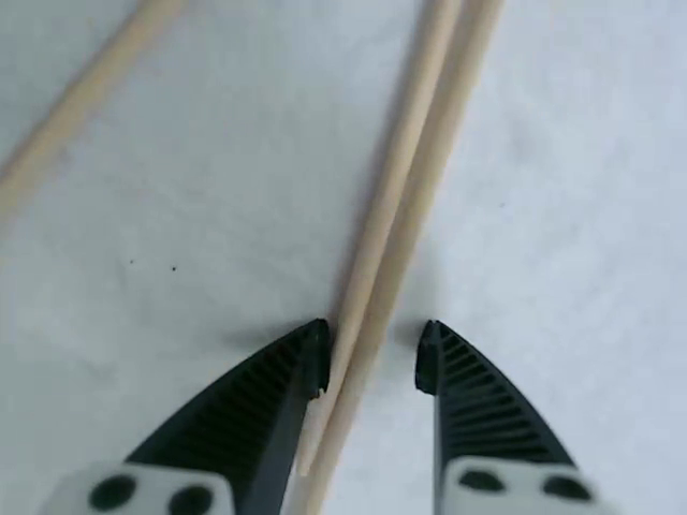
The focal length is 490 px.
Estimate the distance from the camera to the surface at (382, 424).
1) 22 centimetres
2) 15 centimetres
=> 2
Estimate the distance from the camera to the surface at (549, 189).
1) 19 centimetres
2) 14 centimetres
=> 2
Estimate the distance from the camera to the surface at (79, 399).
1) 14 centimetres
2) 6 centimetres
3) 9 centimetres
=> 1
Estimate the distance from the camera to the surface at (326, 175).
1) 6 centimetres
2) 13 centimetres
3) 9 centimetres
=> 2
